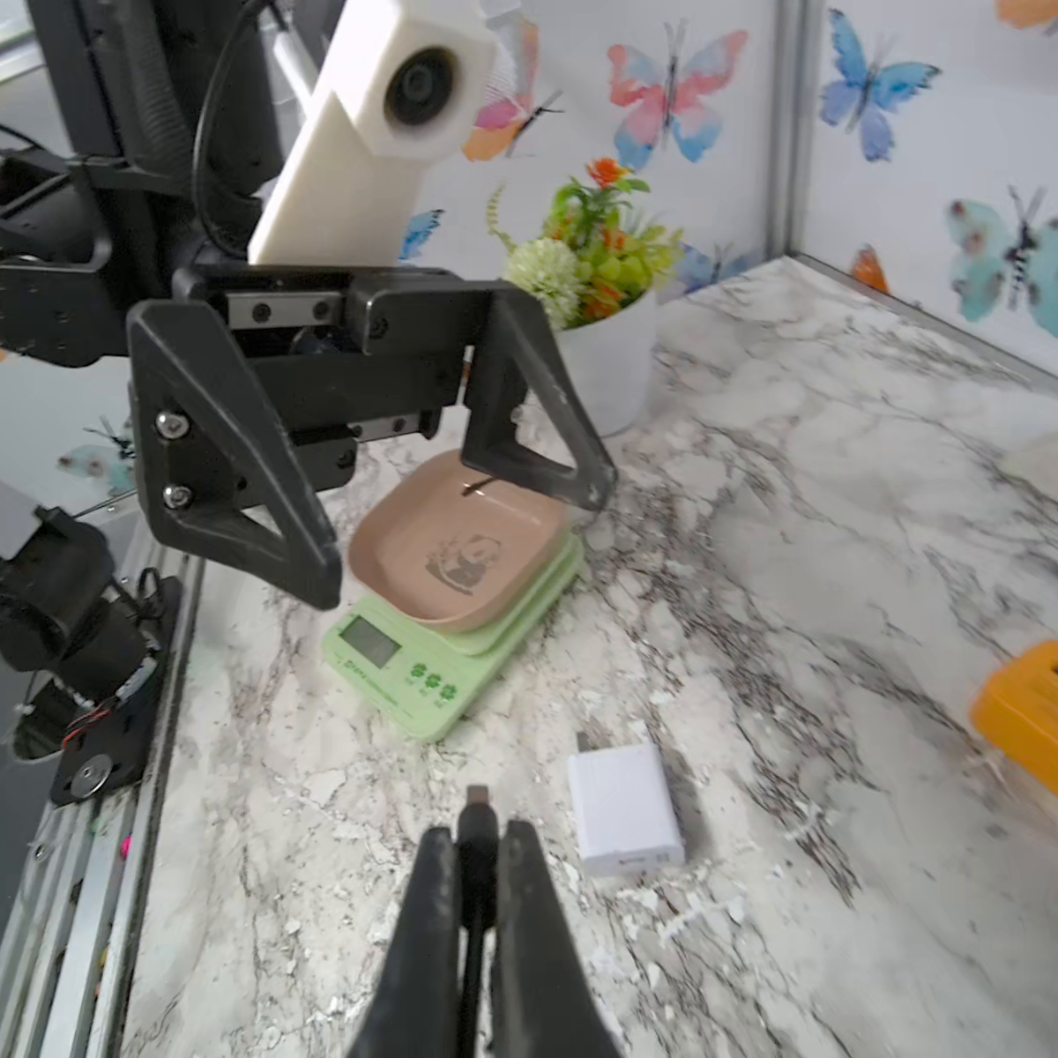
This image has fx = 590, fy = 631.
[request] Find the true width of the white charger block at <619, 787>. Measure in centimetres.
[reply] 4.8 cm
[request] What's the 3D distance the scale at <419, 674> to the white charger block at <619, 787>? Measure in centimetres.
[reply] 14.8 cm
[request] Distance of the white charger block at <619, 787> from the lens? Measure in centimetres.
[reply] 30.9 cm
